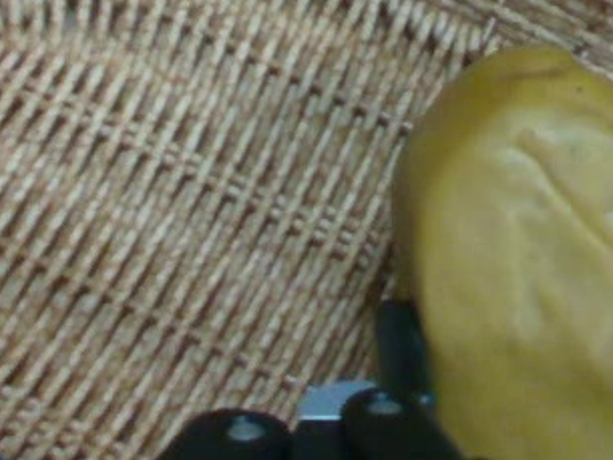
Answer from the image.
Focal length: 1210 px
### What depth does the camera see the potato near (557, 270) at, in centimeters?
about 17.0 cm

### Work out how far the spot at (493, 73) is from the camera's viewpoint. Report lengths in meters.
about 0.196 m

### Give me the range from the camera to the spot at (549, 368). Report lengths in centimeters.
about 16.7 cm

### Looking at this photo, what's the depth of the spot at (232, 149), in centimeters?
about 26.0 cm

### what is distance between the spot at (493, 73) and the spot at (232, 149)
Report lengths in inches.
about 3.1 in

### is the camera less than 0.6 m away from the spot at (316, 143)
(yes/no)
yes

